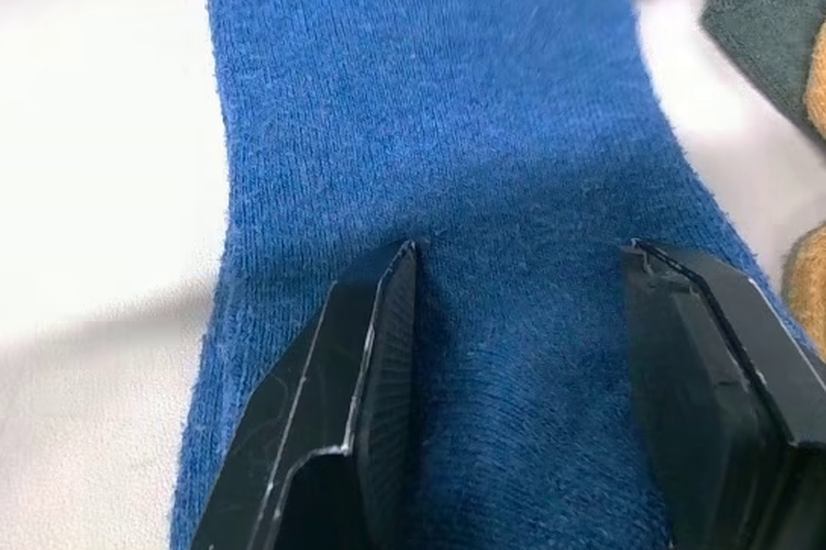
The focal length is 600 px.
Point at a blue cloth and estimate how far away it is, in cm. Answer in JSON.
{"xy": [432, 78], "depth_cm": 11.1}
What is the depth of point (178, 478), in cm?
8.8
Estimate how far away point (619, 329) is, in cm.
9.5
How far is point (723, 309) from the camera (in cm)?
7.0
